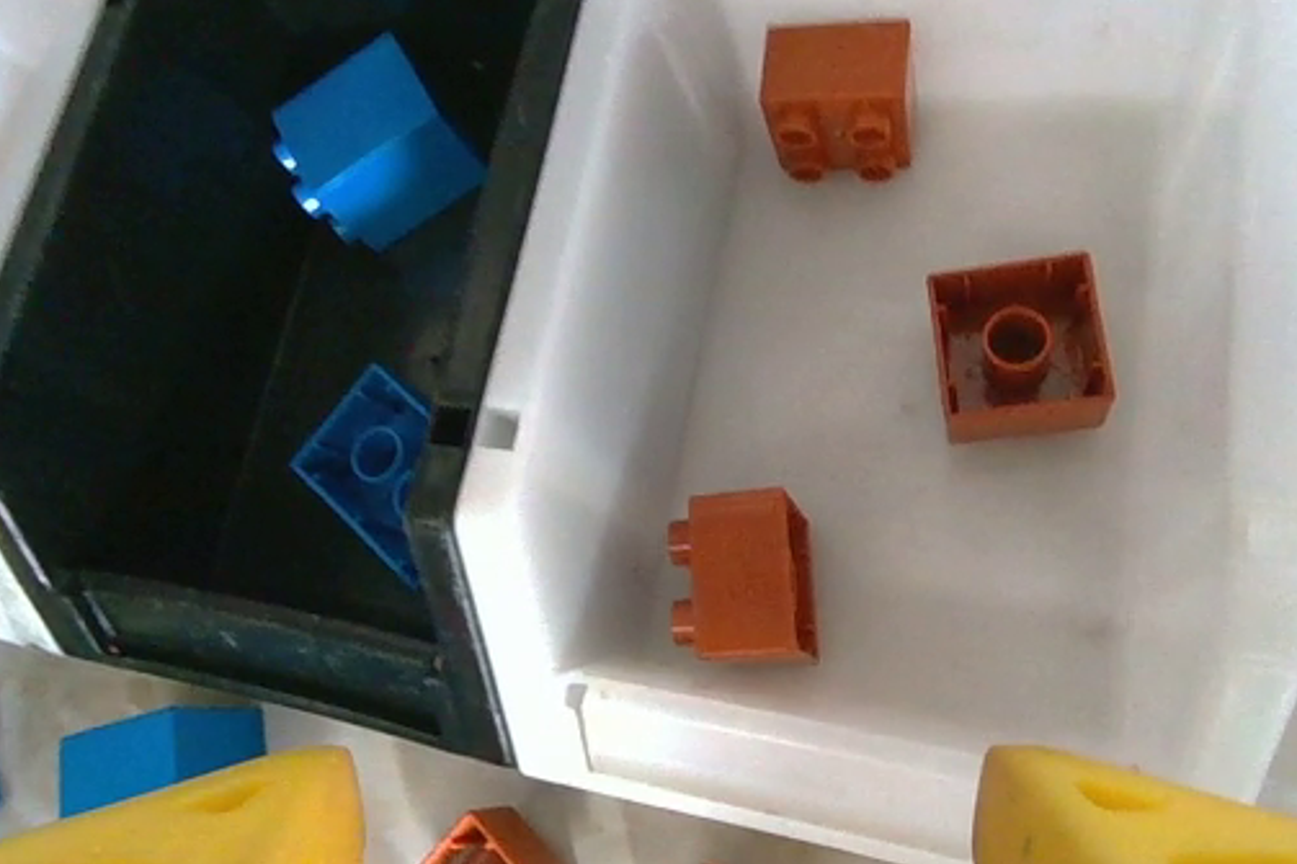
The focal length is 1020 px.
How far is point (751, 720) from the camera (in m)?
0.173
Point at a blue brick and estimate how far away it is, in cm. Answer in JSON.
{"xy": [127, 759], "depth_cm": 22.3}
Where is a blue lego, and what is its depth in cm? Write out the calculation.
Pixel: (372, 158)
Edge pixels: (317, 80), (420, 225)
Size in pixels = sqrt((420 - 317)^2 + (225 - 80)^2) = 178 px
Real size: about 4.4 cm
Depth = focal length * real size / size in pixels = 1020 * 4.4 / 178 = 25.2 cm
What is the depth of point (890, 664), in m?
0.210
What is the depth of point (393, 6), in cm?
25.1
